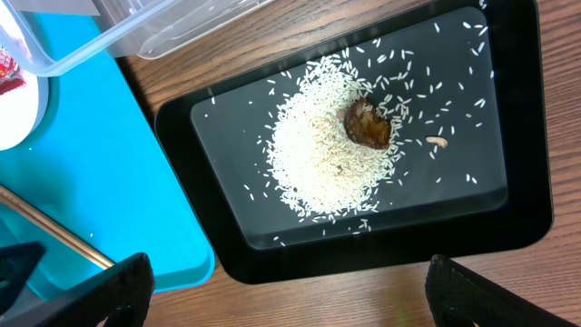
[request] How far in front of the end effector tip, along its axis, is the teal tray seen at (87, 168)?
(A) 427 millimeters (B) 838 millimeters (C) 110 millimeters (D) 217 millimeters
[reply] D
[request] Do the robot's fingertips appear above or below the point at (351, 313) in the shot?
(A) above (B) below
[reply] A
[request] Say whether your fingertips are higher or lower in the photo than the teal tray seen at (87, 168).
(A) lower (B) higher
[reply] A
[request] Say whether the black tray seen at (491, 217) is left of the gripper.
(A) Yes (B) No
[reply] B
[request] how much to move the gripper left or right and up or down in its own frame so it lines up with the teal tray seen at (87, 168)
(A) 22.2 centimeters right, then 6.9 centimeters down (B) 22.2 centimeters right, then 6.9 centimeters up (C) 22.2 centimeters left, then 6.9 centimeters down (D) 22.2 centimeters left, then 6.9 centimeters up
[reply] C
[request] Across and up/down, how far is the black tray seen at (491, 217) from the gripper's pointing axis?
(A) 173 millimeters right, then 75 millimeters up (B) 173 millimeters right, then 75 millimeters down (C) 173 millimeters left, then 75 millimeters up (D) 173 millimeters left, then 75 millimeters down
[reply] B
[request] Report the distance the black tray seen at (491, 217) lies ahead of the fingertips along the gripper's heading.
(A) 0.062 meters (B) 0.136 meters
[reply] B
